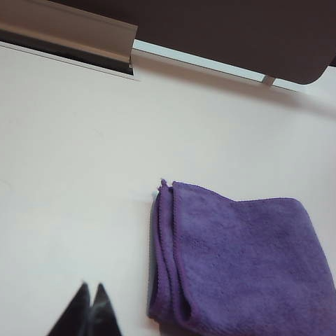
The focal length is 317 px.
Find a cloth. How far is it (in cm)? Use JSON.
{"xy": [243, 267], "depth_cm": 24.6}
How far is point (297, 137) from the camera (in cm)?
51.6
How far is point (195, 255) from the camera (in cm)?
24.6
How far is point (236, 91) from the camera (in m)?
0.61
